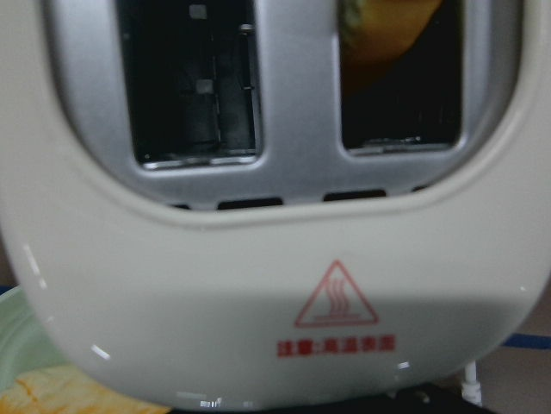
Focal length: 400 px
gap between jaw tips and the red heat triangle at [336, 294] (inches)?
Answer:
3
